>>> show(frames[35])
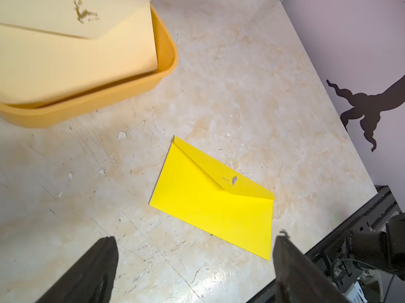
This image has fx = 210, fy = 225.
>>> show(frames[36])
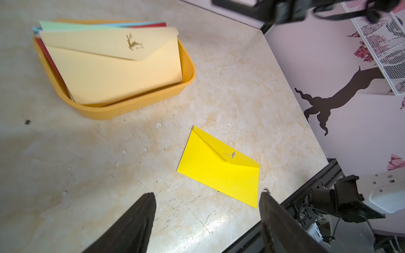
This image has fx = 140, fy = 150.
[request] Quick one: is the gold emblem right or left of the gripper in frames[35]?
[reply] left
